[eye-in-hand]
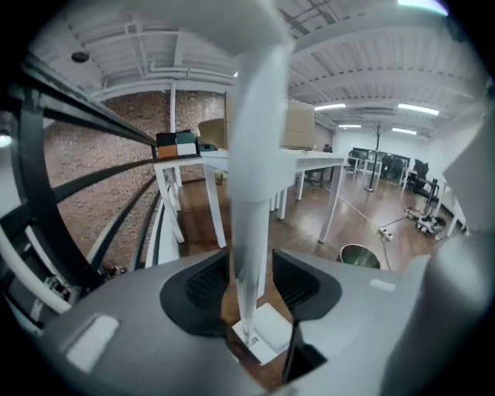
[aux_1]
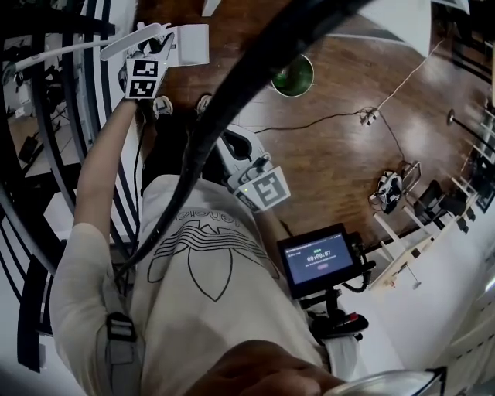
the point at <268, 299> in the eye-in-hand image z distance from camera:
1.8 feet.
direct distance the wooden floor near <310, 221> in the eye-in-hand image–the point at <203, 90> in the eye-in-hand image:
10.7 feet.
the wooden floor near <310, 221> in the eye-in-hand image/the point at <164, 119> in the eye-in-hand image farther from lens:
The point at <164, 119> in the eye-in-hand image.
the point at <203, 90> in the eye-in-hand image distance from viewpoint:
6.6 feet.
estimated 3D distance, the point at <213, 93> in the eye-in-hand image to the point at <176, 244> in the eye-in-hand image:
10.2 feet.
